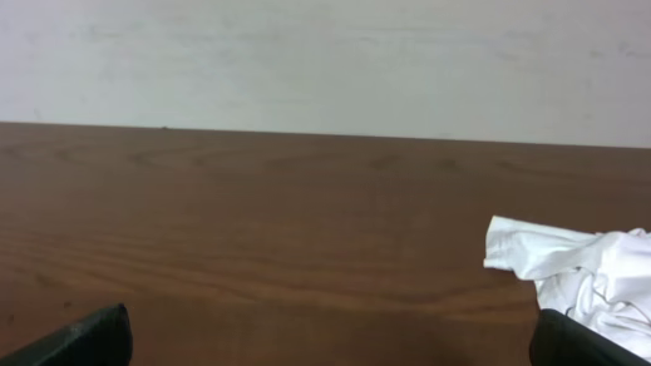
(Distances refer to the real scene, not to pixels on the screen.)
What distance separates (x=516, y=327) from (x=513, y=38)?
38.9 cm

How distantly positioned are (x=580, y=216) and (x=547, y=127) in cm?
19.6

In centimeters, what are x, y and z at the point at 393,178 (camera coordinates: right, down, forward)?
(8.3, -0.5, 49.8)

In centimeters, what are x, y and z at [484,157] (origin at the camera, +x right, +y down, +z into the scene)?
(21.6, -3.5, 54.9)

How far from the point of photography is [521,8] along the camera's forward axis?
0.510m

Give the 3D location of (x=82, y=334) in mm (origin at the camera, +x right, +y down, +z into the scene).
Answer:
(-47, 29, 78)

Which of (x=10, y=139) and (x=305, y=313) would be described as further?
(x=10, y=139)

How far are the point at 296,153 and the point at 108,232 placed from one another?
0.826 ft

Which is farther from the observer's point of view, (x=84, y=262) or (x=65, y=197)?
(x=65, y=197)

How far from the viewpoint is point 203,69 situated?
0.598 metres

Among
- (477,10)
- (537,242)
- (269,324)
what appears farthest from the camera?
(477,10)

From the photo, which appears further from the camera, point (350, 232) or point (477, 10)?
point (477, 10)

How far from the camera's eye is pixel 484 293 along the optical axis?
329 mm

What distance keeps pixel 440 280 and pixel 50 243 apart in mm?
367

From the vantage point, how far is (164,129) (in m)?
0.643

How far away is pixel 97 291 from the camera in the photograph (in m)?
0.336

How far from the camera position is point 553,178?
49.5 centimetres

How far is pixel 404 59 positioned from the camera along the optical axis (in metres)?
0.557

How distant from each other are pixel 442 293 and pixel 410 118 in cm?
32.5

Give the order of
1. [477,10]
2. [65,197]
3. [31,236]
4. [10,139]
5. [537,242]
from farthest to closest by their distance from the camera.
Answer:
[10,139]
[477,10]
[65,197]
[31,236]
[537,242]

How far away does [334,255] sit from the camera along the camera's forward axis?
0.374 meters

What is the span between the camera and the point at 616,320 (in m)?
0.288

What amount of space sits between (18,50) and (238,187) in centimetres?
43.9
